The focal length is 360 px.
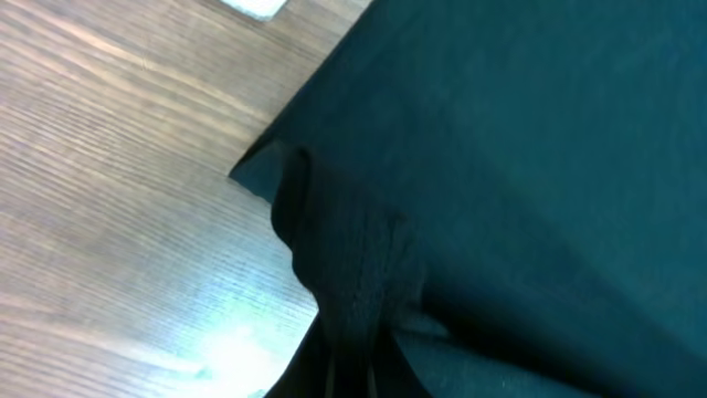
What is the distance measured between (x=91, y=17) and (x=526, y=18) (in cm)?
21.9

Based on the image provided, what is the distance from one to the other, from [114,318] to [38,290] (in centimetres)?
4.6

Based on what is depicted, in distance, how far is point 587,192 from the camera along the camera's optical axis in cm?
20.3

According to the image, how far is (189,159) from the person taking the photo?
19.6 cm

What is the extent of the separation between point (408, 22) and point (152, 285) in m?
0.205

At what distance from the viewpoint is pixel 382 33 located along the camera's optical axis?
182 mm

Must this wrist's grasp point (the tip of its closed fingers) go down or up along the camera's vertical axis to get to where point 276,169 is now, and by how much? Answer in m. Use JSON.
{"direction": "up", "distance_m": 0.050}

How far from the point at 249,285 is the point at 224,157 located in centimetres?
7.7

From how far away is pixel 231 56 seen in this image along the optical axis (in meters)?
0.184

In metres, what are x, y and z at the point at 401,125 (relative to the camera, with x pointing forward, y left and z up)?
(0.191, -0.025, 0.039)

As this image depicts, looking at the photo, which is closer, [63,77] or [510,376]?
[63,77]

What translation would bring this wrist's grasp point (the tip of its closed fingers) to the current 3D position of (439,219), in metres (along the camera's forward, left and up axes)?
(0.107, -0.048, 0.023)

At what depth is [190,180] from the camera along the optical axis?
0.650 feet

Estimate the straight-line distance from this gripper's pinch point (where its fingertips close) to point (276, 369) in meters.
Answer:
0.159

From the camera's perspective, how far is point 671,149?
199mm

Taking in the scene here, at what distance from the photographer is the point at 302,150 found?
0.628 ft

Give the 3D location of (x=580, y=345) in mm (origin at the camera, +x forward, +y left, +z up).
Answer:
(223, -142, -92)

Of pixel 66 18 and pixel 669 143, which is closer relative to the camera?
pixel 66 18

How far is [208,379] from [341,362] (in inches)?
7.90

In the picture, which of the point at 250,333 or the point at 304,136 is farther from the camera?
the point at 250,333

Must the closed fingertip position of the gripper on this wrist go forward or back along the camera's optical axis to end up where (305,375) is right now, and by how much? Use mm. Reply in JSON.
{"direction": "back", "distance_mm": 35}

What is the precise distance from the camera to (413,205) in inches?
7.89

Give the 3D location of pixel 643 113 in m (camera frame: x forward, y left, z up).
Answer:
(0.195, -0.158, 0.047)

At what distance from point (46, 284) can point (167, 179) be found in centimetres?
10.0

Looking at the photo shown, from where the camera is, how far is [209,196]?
20.0cm
